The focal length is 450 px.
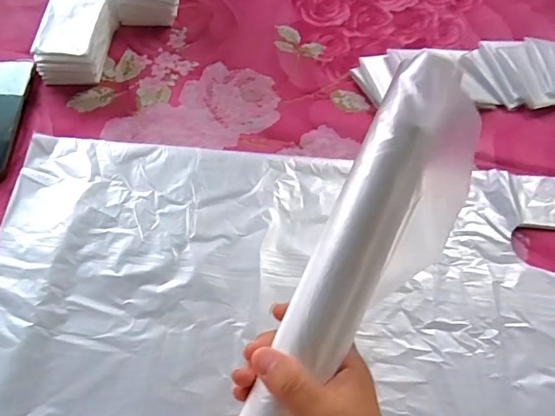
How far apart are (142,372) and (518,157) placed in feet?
1.323

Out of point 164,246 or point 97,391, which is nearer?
point 97,391

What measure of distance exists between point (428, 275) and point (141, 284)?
0.242 meters

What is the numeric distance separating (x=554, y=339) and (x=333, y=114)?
0.902 ft

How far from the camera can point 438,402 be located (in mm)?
344

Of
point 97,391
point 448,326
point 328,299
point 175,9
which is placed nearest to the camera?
point 328,299

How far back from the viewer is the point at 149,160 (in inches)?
16.92

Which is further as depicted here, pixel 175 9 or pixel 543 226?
pixel 175 9

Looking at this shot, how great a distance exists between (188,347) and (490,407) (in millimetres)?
230

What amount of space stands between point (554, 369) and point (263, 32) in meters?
0.433

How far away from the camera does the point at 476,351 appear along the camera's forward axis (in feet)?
1.196

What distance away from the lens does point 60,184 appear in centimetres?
41.4

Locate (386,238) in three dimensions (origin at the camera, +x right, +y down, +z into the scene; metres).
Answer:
(0.063, 0.018, 0.273)

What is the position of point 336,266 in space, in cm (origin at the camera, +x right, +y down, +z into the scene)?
(3.3, 3.4, 26.3)

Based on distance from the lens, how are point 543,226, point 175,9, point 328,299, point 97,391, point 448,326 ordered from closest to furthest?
point 328,299
point 97,391
point 448,326
point 543,226
point 175,9

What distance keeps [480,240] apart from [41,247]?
0.389 m

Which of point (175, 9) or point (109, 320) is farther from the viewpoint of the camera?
point (175, 9)

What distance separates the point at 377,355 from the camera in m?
0.356

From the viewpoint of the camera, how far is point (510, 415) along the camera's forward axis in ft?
1.124

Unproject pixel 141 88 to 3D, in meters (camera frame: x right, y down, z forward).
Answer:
(-0.151, -0.132, 0.480)

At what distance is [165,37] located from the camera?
0.518 metres

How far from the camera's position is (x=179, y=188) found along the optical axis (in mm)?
418

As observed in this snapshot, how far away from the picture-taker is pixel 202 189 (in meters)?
0.420
